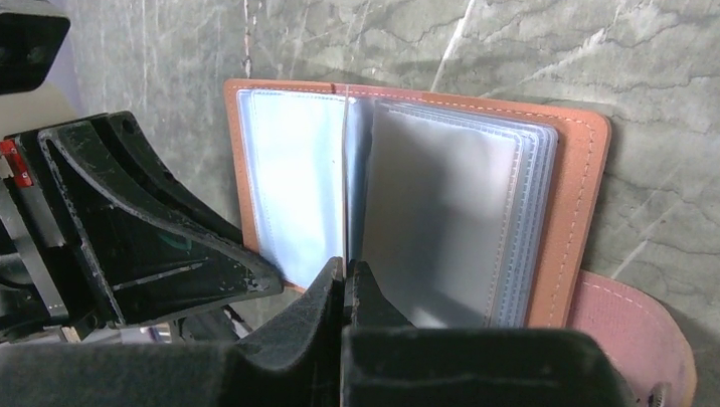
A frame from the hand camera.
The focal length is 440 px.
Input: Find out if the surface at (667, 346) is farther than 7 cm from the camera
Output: Yep.
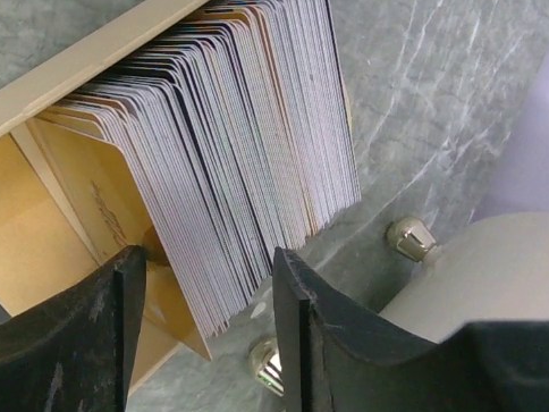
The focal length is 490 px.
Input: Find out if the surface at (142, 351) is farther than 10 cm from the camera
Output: Yep.
